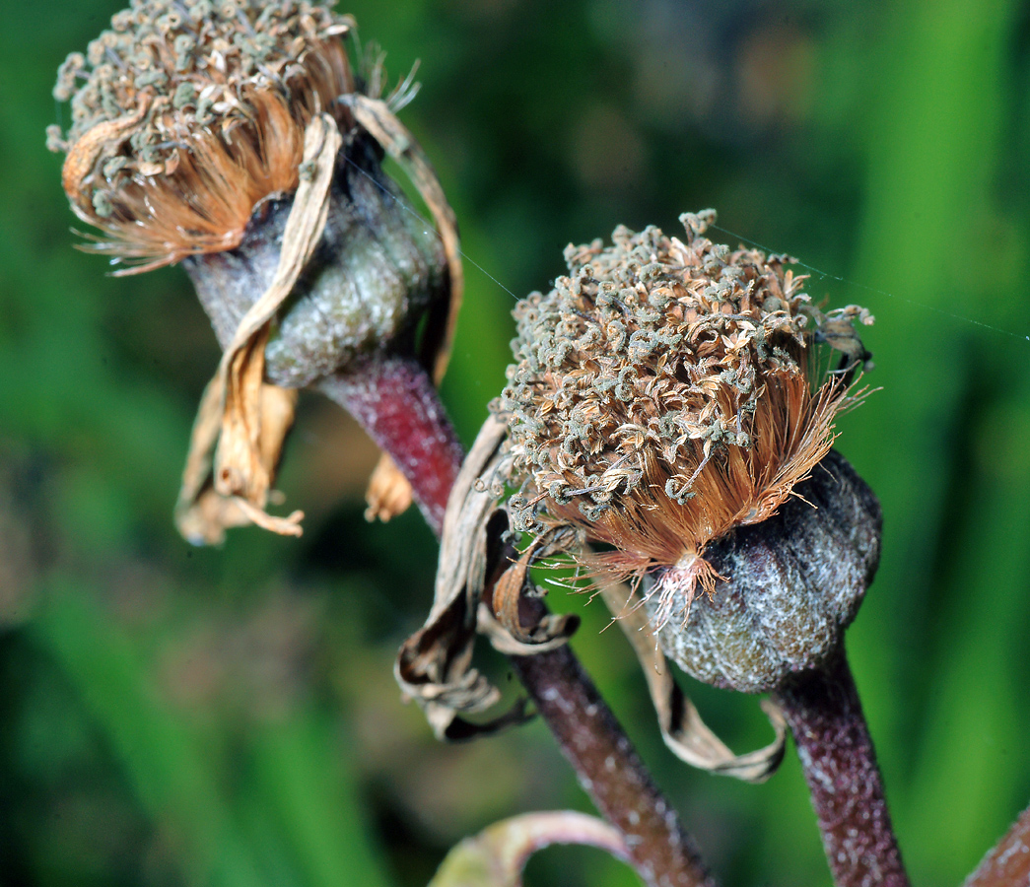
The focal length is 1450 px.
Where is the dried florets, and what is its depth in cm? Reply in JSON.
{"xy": [667, 396], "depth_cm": 7.6}
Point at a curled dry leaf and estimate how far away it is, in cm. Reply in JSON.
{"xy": [247, 383], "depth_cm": 9.5}
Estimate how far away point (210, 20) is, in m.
0.090
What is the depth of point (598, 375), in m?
0.077
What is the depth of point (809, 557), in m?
0.081
